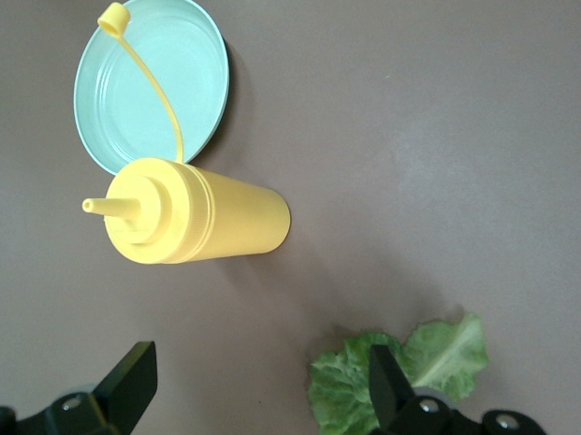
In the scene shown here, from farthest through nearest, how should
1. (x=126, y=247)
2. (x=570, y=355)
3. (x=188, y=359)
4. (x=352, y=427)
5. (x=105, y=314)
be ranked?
(x=105, y=314) > (x=188, y=359) > (x=352, y=427) > (x=570, y=355) > (x=126, y=247)

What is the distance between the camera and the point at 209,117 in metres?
0.372

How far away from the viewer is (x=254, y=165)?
1.192ft

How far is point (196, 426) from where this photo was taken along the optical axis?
0.375 m

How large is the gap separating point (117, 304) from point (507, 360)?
0.396m

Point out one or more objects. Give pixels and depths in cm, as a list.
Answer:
- bottle [199,223]: 20.5 cm

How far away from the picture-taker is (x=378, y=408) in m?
0.131

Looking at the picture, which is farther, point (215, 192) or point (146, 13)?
point (146, 13)

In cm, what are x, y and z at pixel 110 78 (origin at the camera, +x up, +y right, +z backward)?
(16.2, -20.9, -42.0)

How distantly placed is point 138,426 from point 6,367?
0.724ft

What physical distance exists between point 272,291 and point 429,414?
26.0cm

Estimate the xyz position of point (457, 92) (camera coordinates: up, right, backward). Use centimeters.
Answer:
(10.6, 14.1, -30.4)

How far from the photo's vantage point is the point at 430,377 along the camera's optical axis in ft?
0.924

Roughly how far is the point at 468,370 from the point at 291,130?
25.7 centimetres

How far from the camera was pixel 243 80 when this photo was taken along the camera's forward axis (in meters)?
0.371

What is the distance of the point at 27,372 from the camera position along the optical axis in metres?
0.458

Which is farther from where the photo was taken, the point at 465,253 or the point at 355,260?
the point at 355,260

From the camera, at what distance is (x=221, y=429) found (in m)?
0.366
